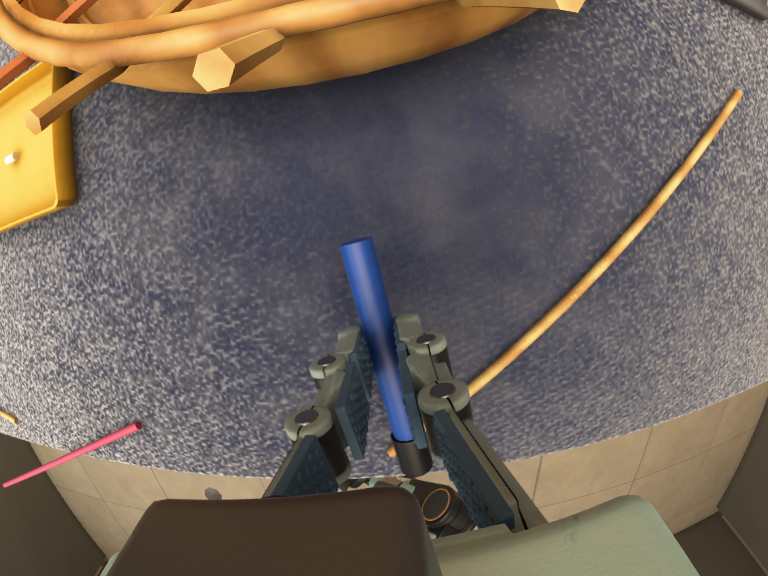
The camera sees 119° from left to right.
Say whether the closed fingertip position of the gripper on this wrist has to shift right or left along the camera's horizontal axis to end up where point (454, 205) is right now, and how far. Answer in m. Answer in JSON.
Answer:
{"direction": "right", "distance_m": 0.042}

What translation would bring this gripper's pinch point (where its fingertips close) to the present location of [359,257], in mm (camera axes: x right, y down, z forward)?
(-11, -47, -3)

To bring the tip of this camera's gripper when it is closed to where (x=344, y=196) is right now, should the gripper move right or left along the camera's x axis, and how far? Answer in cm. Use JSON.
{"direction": "left", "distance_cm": 2.3}

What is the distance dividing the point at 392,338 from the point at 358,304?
24mm

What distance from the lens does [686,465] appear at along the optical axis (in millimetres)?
1196

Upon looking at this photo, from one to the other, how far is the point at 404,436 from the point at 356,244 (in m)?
0.106

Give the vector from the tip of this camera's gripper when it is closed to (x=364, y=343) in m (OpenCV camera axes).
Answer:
(-0.009, -0.006, 0.008)

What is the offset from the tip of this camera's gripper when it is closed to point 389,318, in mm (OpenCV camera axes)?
(3, -18, 8)

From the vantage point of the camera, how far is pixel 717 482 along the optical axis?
126.8cm

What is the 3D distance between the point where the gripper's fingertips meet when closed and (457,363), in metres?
0.090

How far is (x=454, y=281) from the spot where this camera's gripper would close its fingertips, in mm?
81

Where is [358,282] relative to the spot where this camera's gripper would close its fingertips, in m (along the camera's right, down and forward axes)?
(-0.011, -0.036, 0.000)

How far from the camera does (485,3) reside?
0.275 feet

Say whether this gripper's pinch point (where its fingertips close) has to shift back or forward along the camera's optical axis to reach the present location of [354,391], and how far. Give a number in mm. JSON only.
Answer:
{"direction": "back", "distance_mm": 38}

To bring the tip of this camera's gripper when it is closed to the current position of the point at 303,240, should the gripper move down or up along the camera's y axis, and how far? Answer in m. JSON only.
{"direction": "up", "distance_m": 0.062}

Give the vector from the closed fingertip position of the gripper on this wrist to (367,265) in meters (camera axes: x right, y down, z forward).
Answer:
(-0.007, -0.043, -0.002)

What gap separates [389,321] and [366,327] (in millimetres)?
11

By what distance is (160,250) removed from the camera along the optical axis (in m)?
0.220

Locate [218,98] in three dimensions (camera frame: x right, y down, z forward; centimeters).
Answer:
(-10.3, -11.8, 19.4)

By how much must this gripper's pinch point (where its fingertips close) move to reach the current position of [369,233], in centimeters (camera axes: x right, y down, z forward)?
(-0.8, -6.5, 4.9)
